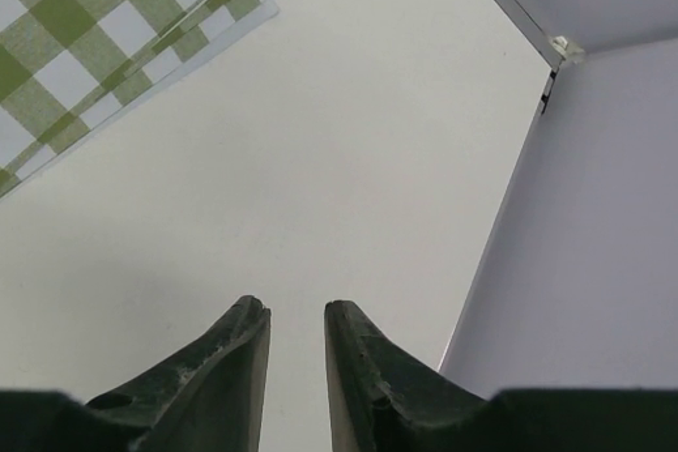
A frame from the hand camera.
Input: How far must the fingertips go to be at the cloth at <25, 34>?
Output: 23.4 cm
